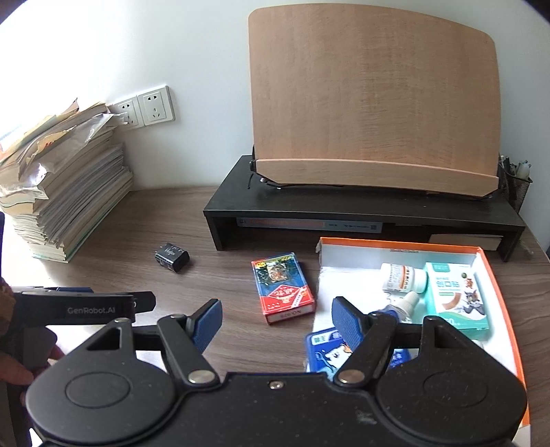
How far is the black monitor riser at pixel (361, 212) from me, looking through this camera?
30.4 cm.
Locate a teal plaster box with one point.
(453, 296)
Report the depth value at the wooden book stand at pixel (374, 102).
29.1 cm.
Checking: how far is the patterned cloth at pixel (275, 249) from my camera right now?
I don't see the patterned cloth anywhere in the frame.
